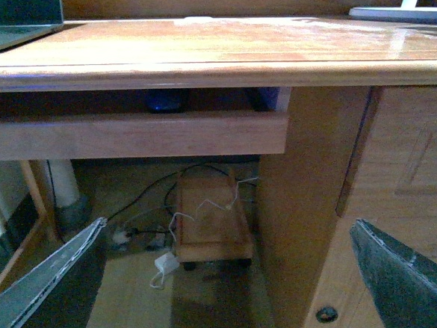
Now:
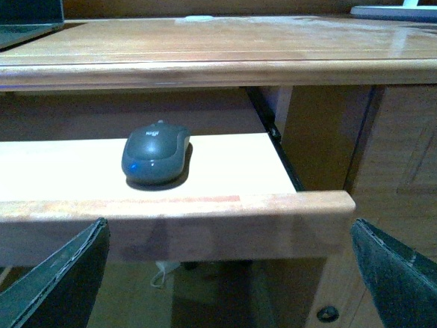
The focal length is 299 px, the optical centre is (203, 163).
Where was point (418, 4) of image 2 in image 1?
[416, 5]
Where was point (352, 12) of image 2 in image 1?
[351, 13]
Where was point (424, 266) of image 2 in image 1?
on the gripper
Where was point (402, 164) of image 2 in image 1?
[400, 165]
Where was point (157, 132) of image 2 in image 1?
moved
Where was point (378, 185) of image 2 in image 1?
[377, 186]
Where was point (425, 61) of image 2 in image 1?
[423, 62]
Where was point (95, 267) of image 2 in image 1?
on the gripper
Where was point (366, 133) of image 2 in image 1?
[365, 134]
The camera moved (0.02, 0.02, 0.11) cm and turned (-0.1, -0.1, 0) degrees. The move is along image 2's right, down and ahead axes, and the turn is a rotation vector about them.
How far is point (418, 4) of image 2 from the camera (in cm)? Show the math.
Same point in image 1: (416, 5)
Lens distortion: small
Without the rotation = (416, 5) rotated by (0.1, 0.1, 0) degrees = (417, 4)
Disparity in x = 417 − 418 = -1 px, too small to triangulate
Depth ≈ 66.1 cm
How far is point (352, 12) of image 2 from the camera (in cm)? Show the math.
Same point in image 1: (351, 13)
Lens distortion: small
Without the rotation = (351, 13) rotated by (0.1, 0.1, 0) degrees = (352, 12)
Disparity in x = 352 − 352 = 0 px, too small to triangulate
Depth ≈ 62.8 cm
